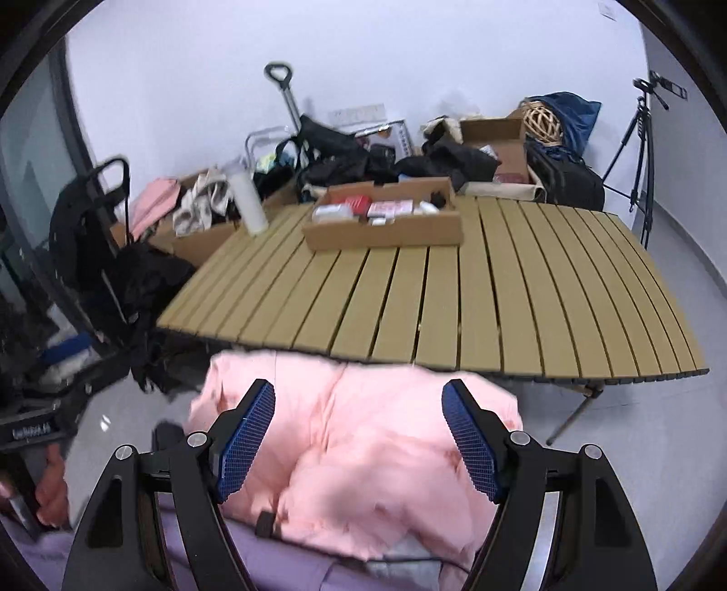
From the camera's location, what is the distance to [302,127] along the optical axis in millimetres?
884

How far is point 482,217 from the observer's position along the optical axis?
57.3cm

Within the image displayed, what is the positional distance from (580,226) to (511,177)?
30.9cm

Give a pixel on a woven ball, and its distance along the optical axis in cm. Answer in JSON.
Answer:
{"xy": [543, 123], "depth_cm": 70.3}

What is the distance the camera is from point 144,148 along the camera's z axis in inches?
48.00

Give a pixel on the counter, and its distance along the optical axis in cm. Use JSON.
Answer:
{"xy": [455, 296], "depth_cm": 41.5}

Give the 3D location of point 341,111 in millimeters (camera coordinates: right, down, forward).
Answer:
(-79, -862, 1002)

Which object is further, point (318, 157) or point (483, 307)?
point (318, 157)

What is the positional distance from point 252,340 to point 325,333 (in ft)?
0.41

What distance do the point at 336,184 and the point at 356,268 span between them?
1.617 ft

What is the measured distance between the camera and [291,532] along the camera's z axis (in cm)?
16.3

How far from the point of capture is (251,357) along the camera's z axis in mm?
386

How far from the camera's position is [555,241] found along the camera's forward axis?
0.47 meters

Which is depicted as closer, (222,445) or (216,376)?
(222,445)

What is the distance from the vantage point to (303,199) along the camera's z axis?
89.2 centimetres

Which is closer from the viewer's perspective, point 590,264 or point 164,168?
point 590,264

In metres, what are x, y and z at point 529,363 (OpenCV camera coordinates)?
(0.217, 0.069, 0.306)

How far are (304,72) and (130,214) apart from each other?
1.23 m

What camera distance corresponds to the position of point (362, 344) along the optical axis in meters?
0.39
